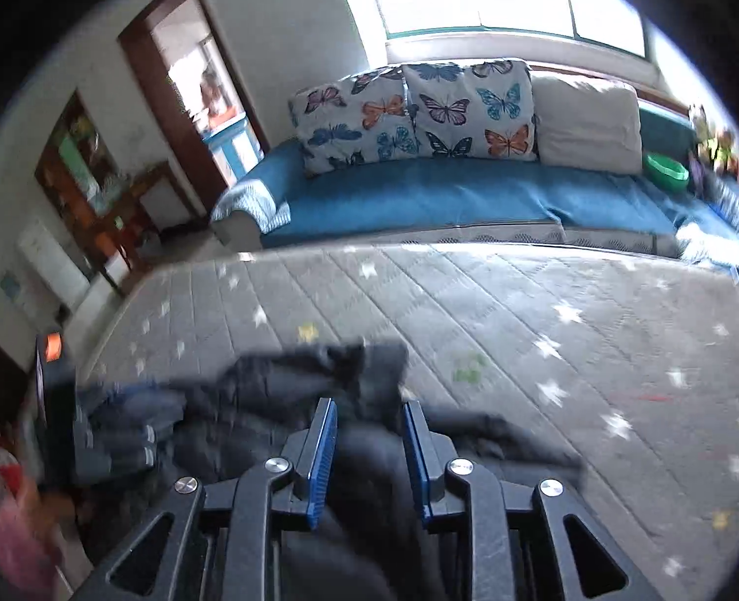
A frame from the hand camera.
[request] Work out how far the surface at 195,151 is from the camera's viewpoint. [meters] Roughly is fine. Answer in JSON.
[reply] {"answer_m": 1.89}
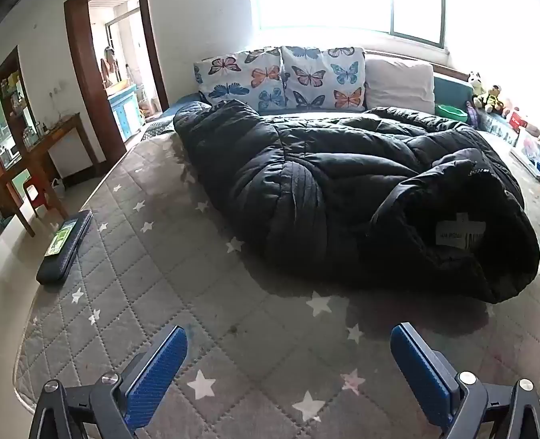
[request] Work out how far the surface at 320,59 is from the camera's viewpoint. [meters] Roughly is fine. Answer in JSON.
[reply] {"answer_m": 1.39}
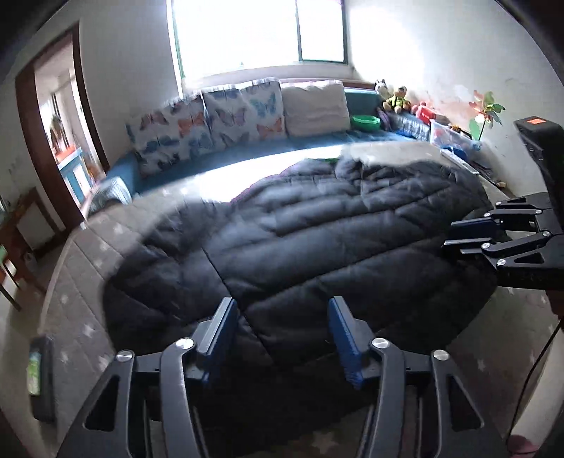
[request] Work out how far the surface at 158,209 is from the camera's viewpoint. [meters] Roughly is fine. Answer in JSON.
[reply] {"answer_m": 0.37}
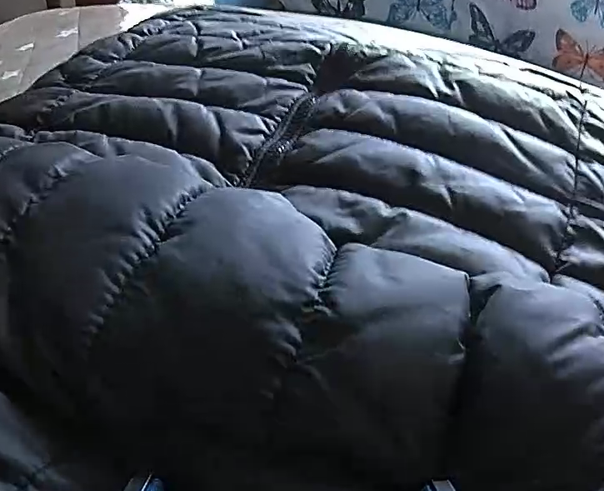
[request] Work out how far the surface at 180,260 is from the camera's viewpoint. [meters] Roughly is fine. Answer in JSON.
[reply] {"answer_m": 0.14}
